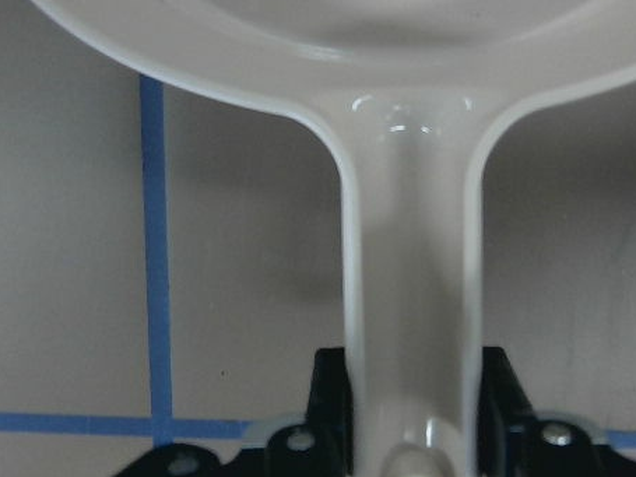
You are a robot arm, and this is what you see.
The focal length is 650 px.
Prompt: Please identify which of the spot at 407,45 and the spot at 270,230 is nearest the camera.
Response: It looks like the spot at 407,45 is nearer.

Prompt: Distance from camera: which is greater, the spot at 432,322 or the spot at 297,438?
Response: The spot at 432,322 is farther.

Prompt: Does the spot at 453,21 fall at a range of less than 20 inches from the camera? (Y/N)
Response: Y

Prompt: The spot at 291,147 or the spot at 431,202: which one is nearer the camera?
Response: The spot at 431,202 sits closer.

